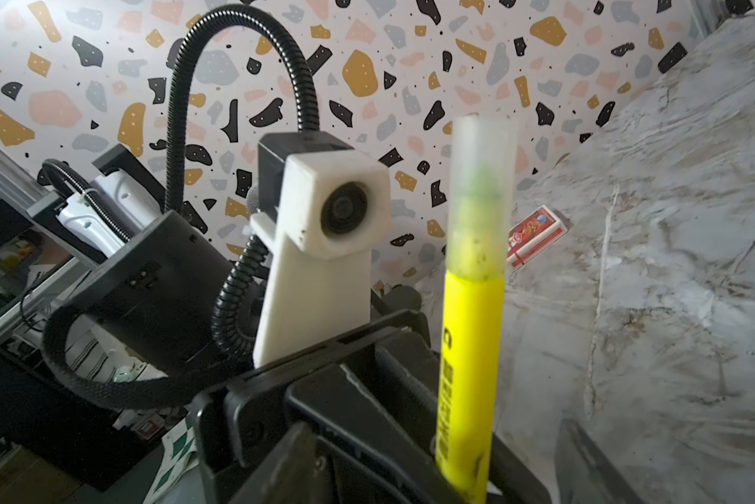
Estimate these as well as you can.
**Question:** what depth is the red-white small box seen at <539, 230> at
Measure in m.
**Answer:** Around 0.517 m.

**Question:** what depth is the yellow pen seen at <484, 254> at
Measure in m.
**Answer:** Around 0.094 m.

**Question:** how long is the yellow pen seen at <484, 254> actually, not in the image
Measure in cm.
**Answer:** Around 9.4 cm.

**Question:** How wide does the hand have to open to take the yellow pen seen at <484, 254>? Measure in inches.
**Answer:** Around 0.6 in.

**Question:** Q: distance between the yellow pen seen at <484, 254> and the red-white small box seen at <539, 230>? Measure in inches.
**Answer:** Around 17.3 in.

